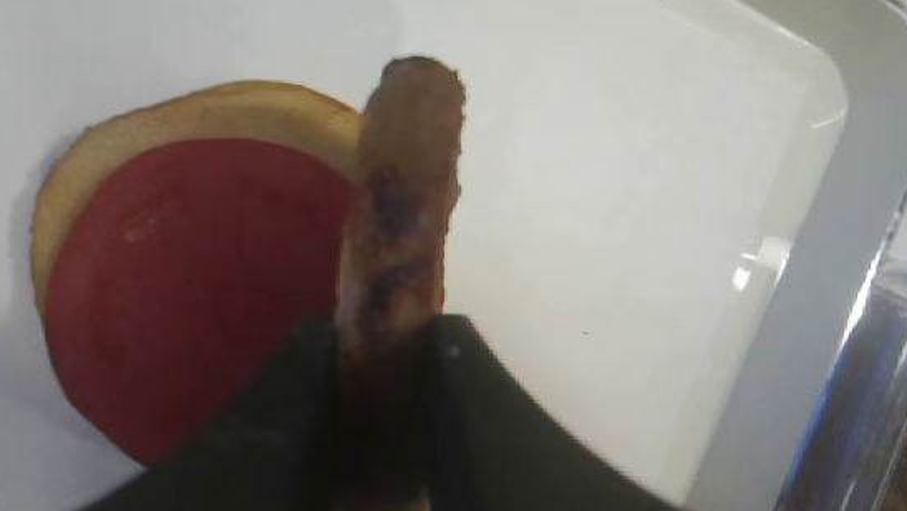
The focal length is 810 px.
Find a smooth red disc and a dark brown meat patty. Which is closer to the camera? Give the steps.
Smooth red disc: at (184, 294), depth: about 18.6 cm
Dark brown meat patty: at (407, 193), depth: about 10.4 cm
Compare the depths: 10.4 < 18.6
Closer: dark brown meat patty
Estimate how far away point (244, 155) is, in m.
0.189
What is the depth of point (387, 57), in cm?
22.1
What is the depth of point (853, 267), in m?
0.232
